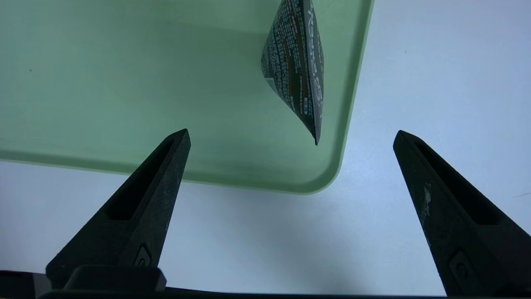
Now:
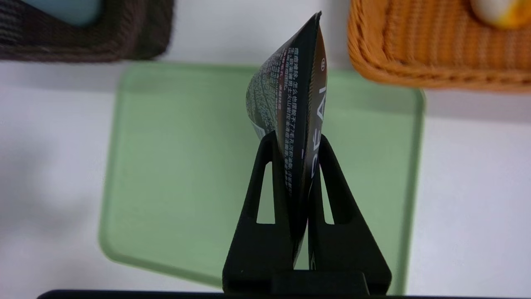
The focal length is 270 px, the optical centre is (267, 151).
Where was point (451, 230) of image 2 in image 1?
[398, 85]
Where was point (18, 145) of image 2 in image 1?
out of view
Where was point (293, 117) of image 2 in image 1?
moved
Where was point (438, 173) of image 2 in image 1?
[393, 15]
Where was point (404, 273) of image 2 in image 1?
[344, 137]
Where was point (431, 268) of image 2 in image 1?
[371, 129]
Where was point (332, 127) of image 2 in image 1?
out of view
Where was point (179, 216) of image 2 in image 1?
[59, 87]
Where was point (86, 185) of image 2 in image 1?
out of view
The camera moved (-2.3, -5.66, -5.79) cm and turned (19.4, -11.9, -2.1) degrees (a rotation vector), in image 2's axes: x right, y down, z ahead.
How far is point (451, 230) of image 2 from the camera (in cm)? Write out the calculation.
Match in image 1: (398, 85)
Lens distortion: small
Without the rotation = (398, 85) rotated by (-19.4, 11.9, 2.1) degrees = (473, 182)
Parallax in y = 182 - 230 = -48 px
Pixels from centre = 182 - 151 = 31 px
Depth = (focal length · move down - pixels from centre · move ahead) / parallax = (270 · (-5.66) - 31 · (-5.79)) / (-48) = (-1528.2 - (-179.49)) / (-48) = -1348.71 / (-48) = 28.1 cm
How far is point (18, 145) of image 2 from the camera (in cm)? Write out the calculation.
Match in image 1: out of view, so can't triangulate
Depth ≈ 41.5 cm
